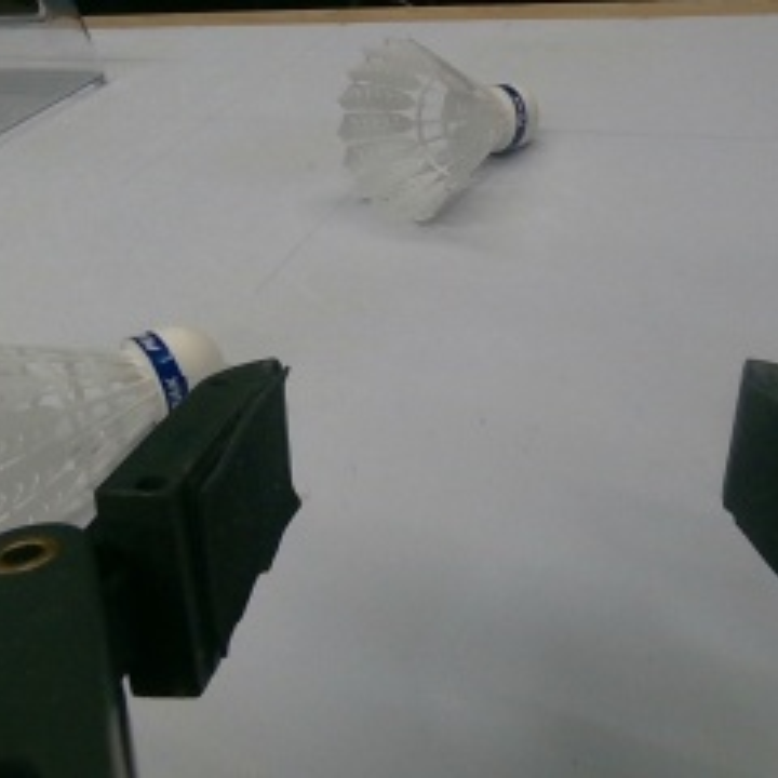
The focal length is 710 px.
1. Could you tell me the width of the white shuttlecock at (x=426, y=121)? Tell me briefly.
Looks like 59 millimetres.
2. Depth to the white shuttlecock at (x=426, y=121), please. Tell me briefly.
264 millimetres or so.
